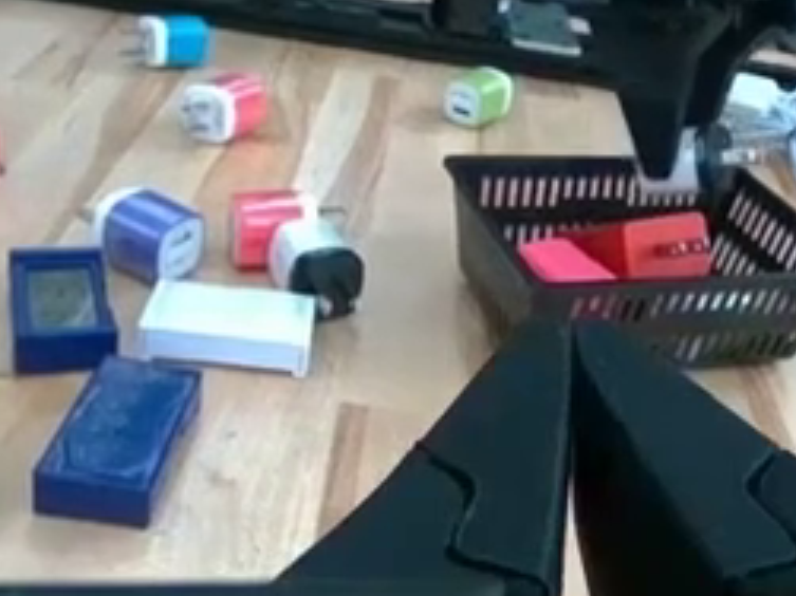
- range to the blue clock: 371 millimeters
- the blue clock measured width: 34 millimeters
